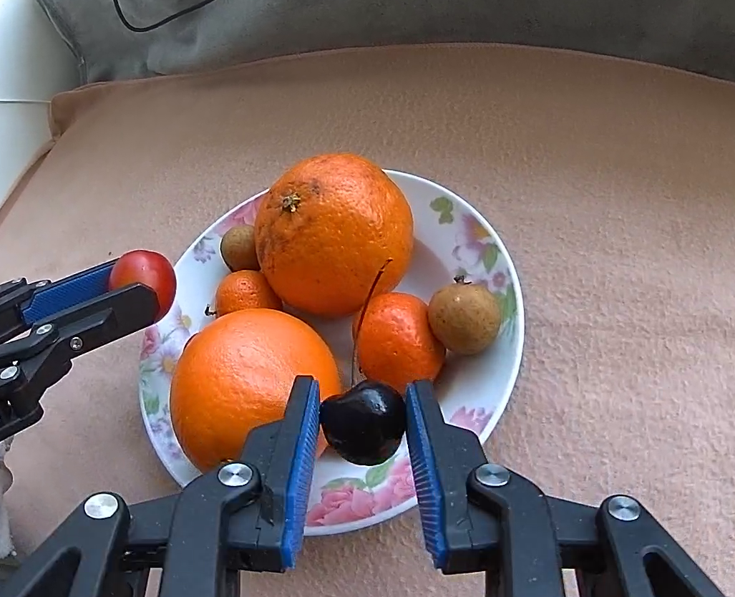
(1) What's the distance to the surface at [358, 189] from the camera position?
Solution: 6.9 inches.
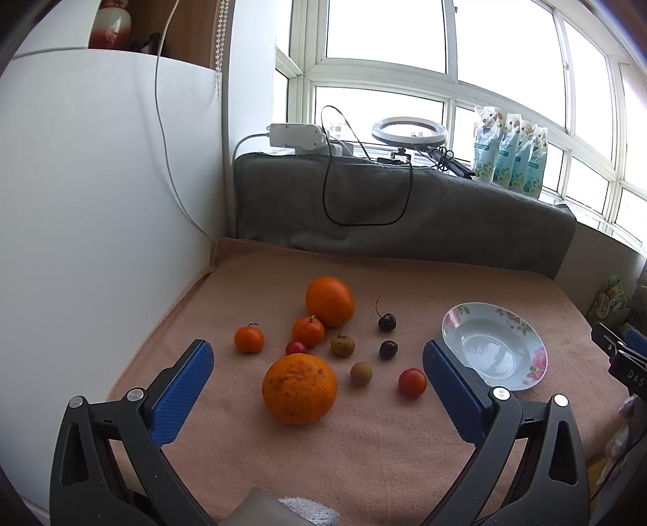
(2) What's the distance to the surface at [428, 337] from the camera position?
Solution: 12.8 inches.
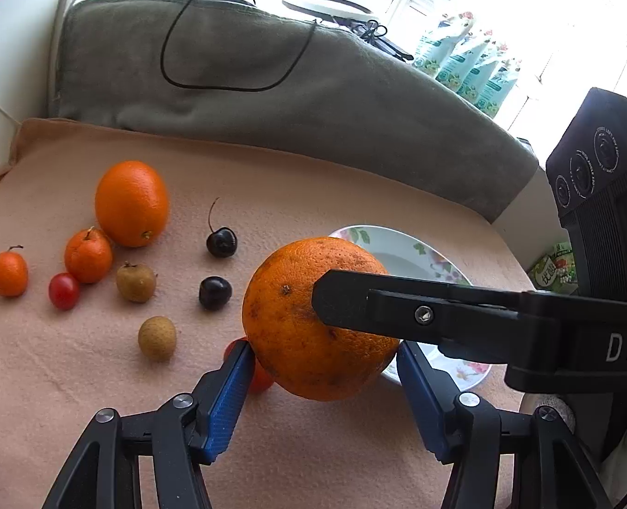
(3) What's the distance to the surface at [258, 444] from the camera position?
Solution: 5.2 inches.
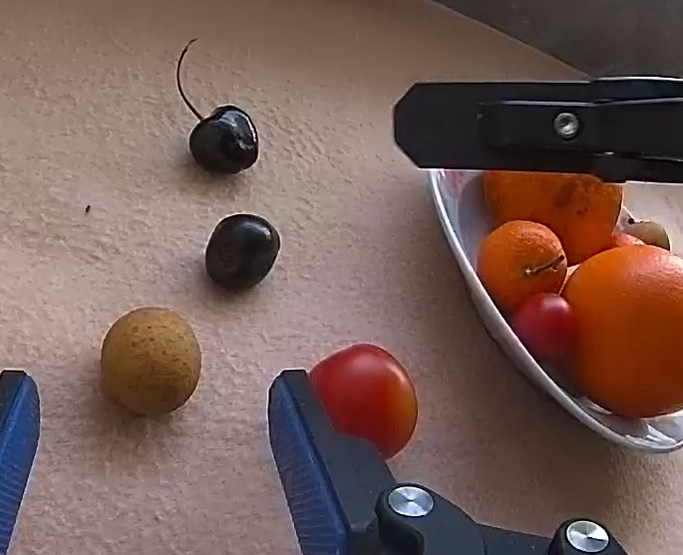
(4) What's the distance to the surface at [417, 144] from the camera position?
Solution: 5.2 inches.
